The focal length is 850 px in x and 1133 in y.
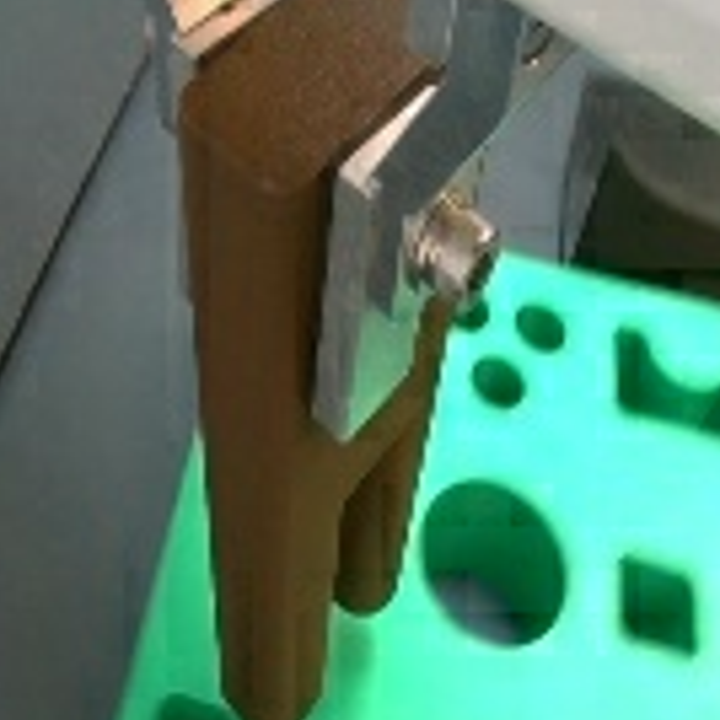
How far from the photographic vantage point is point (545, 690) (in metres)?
0.281

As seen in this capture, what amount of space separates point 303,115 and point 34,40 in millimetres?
365

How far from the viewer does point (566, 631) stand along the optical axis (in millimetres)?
294

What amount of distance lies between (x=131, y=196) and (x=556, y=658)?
0.286 metres

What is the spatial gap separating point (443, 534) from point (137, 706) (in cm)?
13.3

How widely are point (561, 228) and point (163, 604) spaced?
285mm

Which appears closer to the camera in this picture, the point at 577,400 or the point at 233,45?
the point at 233,45

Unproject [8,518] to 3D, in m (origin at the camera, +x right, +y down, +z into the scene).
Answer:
(-0.150, 0.050, 0.339)

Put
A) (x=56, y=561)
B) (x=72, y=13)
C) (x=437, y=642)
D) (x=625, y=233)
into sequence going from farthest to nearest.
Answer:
(x=72, y=13) → (x=625, y=233) → (x=56, y=561) → (x=437, y=642)

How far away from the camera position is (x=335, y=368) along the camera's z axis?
0.131m

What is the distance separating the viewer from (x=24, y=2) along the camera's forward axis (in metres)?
0.432

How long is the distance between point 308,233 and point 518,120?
0.421 metres

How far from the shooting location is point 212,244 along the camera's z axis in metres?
0.127

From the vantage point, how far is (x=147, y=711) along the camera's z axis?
257 millimetres

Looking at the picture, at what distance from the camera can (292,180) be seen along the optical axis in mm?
113

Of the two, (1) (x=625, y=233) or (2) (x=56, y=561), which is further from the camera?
(1) (x=625, y=233)

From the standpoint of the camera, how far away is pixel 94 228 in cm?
43.3

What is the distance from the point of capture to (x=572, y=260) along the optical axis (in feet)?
1.414

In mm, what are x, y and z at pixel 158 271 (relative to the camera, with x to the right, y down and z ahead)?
(-102, -34, 423)

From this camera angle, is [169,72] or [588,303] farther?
[588,303]

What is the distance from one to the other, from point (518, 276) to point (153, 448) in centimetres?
16.9

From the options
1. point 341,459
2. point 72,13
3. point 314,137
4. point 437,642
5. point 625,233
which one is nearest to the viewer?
point 314,137

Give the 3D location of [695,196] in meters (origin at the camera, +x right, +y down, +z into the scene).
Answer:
(0.147, -0.053, 0.406)
